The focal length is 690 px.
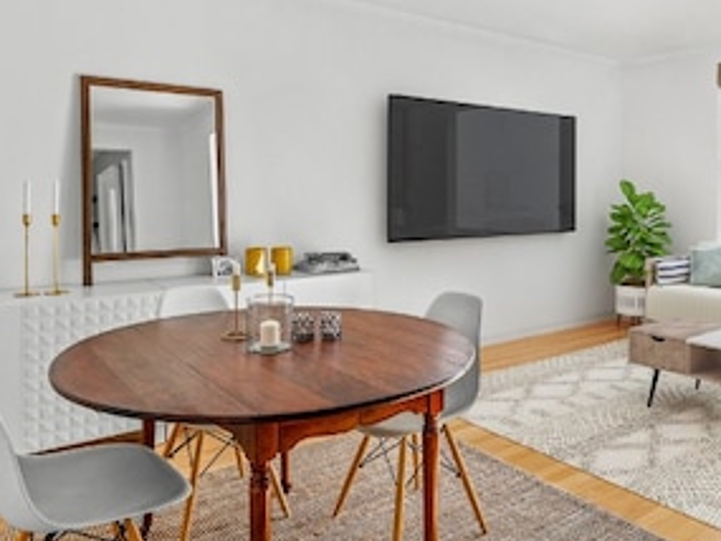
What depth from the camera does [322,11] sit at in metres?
4.32

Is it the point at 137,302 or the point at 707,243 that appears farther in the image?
the point at 707,243

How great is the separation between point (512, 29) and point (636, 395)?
2809 millimetres

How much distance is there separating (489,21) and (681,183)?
7.85ft

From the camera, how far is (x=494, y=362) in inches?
192

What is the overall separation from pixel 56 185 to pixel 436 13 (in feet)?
8.97

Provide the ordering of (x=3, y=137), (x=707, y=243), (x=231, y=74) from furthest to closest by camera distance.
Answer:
(x=707, y=243), (x=231, y=74), (x=3, y=137)

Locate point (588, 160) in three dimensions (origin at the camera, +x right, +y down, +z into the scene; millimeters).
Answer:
(2055, -1002, 5996)

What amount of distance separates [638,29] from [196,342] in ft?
14.2

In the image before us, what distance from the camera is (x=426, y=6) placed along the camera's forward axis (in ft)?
14.8

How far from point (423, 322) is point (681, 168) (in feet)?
14.4

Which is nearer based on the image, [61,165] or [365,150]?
[61,165]

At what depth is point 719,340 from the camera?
3.66 m

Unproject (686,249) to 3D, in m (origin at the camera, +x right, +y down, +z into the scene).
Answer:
(2.88, -0.21, 5.92)

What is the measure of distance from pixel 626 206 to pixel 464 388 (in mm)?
4102

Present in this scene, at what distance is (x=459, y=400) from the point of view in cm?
250

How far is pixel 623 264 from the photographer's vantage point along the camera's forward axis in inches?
228

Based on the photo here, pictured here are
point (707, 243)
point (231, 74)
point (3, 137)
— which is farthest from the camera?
point (707, 243)

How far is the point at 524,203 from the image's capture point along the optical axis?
5.46 m

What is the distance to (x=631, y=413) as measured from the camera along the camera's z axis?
3770mm

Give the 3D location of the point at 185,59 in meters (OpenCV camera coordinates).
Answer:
(-0.98, -1.21, 3.84)

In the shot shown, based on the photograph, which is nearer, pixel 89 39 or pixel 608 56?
pixel 89 39

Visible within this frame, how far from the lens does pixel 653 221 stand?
19.1 ft
